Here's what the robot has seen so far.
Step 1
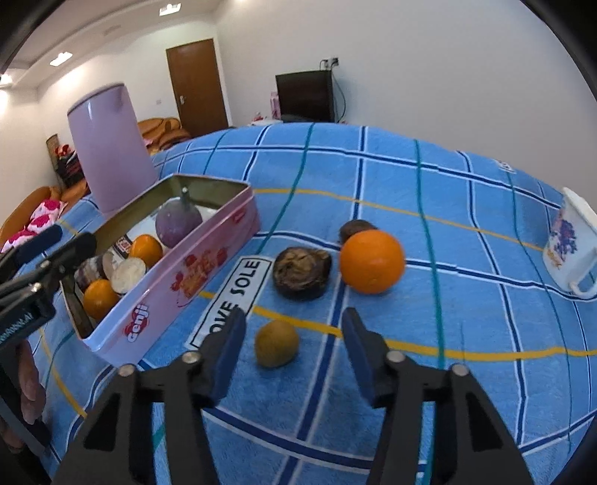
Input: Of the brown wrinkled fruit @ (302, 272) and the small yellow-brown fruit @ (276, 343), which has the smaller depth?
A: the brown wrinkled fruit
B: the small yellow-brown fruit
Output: B
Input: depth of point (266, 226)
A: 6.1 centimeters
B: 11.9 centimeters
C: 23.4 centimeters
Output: C
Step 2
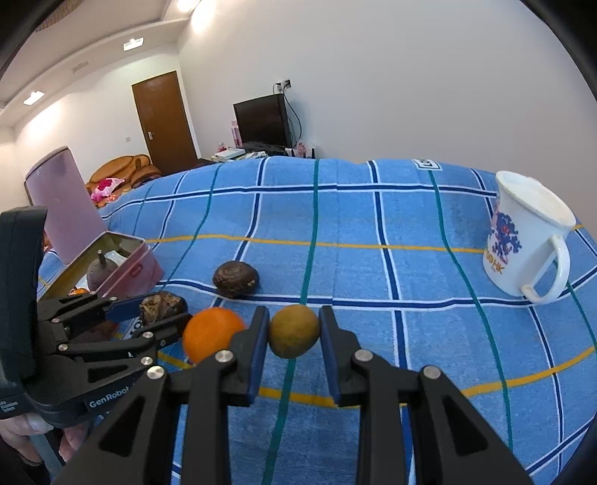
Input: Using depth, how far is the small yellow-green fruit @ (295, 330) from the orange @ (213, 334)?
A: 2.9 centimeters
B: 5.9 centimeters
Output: B
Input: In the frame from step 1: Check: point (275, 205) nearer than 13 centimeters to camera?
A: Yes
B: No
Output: B
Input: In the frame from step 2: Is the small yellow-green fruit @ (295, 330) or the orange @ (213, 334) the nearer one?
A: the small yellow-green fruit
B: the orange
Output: A
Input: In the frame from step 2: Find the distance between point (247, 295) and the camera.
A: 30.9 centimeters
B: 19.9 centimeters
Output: B
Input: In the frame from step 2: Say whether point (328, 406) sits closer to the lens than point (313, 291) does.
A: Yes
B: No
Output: A
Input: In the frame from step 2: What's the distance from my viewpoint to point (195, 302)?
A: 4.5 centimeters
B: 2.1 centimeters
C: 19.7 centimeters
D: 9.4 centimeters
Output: C
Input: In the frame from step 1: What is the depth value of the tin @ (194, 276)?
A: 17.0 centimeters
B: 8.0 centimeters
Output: A
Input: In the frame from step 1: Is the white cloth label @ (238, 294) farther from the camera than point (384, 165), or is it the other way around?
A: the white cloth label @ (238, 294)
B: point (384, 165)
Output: B
